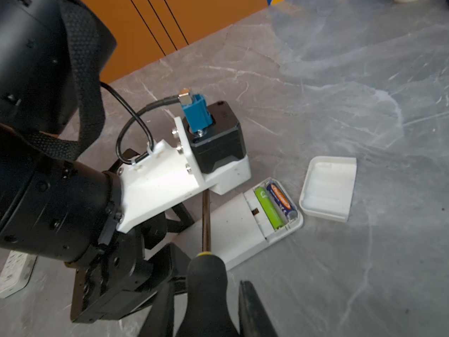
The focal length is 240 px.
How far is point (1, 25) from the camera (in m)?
0.095
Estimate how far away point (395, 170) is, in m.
0.196
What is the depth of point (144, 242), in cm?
14.8
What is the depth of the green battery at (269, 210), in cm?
21.3
